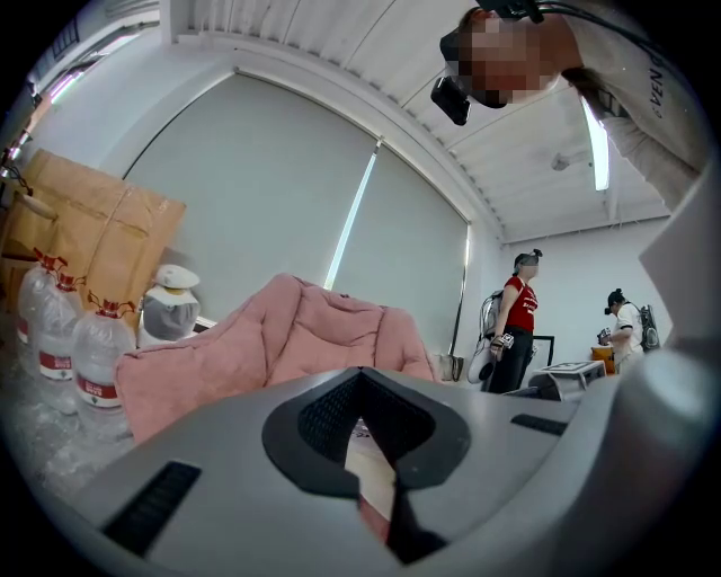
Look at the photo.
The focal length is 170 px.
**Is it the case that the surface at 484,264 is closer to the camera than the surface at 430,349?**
no

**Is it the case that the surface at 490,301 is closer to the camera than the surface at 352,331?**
no

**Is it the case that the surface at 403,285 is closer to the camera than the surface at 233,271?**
no

